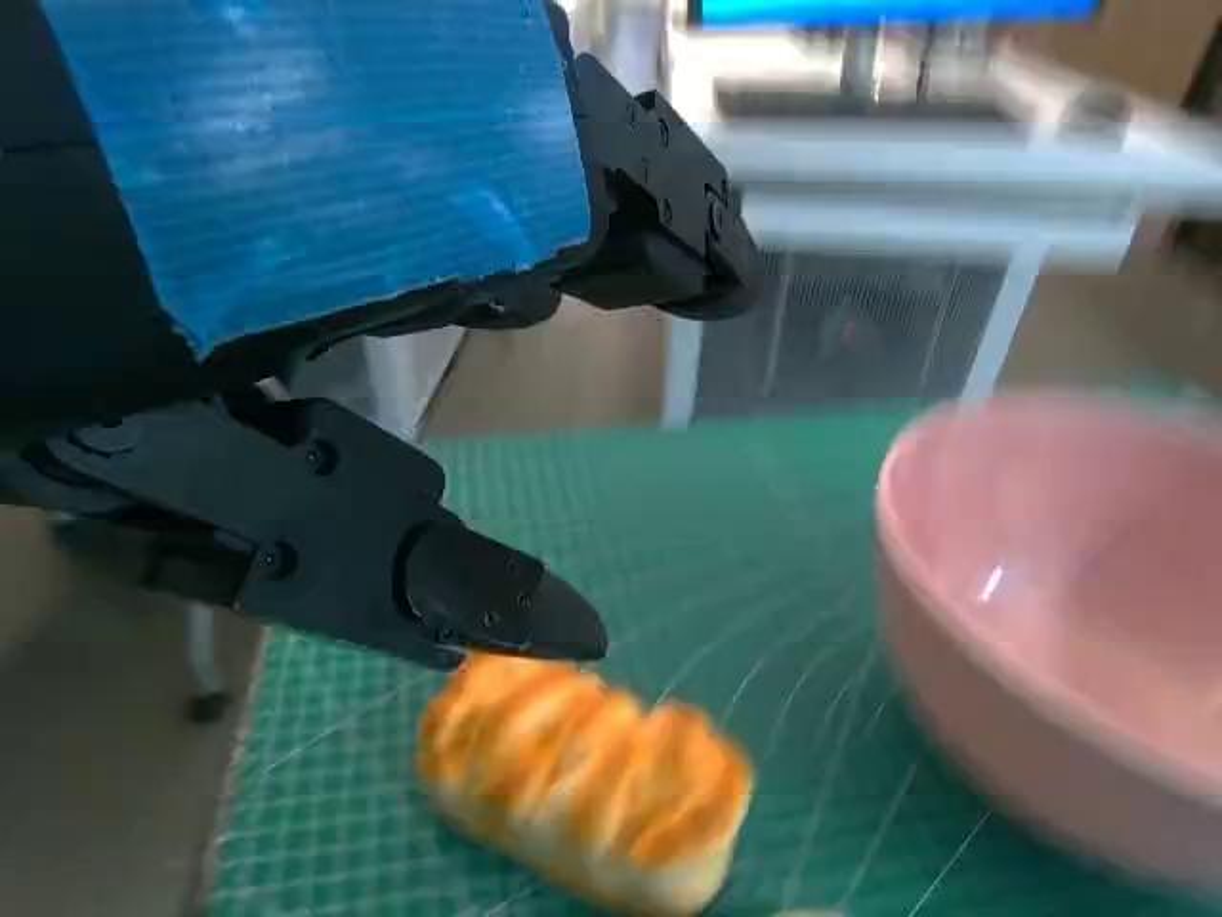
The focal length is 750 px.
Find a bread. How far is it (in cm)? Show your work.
Pixel: (583, 780)
Opposite edges: (419, 727), (738, 839)
Size in the image = √((738 − 419)² + (839 − 727)²) = 338 px
Real size ≈ 10.3 cm
Distance = focal length × real size / size in the image = 750 × 10.3 / 338 = 22.9 cm
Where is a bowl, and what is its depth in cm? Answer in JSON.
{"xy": [1070, 633], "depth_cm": 31.3}
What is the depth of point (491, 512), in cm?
38.5
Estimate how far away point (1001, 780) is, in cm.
21.8
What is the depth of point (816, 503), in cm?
40.3
